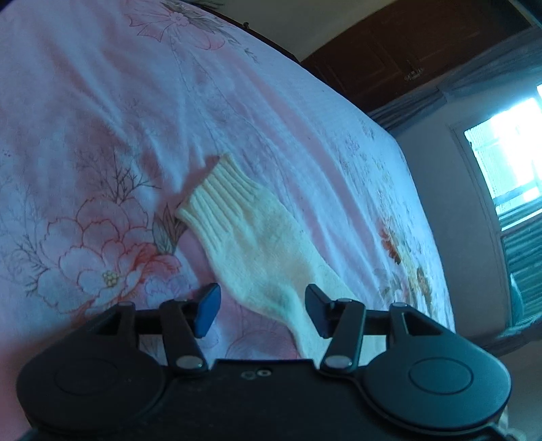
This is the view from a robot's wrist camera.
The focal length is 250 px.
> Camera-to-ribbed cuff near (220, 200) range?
6.8 inches
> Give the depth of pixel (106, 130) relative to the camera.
4.8 inches
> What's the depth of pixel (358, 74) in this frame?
66.2 inches
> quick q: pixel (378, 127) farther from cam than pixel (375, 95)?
no
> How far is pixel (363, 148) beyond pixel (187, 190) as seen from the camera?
12.9 inches
